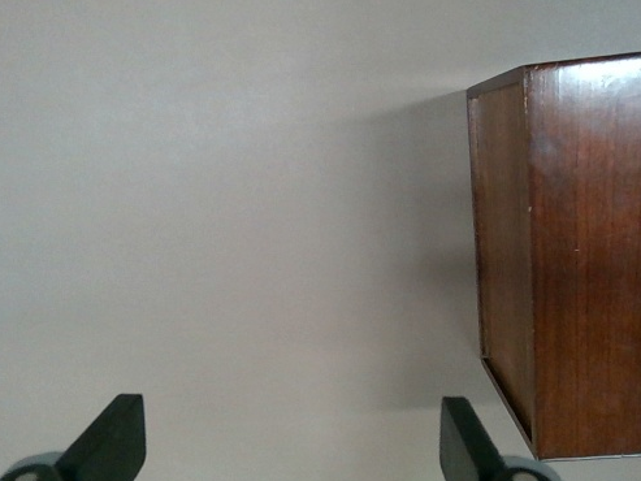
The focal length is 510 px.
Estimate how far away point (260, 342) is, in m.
0.673
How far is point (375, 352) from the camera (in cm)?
66.5
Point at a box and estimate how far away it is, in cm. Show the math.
Location: (613, 254)
Endpoints: (600, 58), (622, 454)
Size in pixels = √((622 - 600)² + (454 - 58)²) = 397 px
Physical size ≈ 34.0 cm
Distance from the camera = focal length · physical size / size in pixels = 510 · 34.0 / 397 = 43.7 cm
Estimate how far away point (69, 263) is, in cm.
67.0
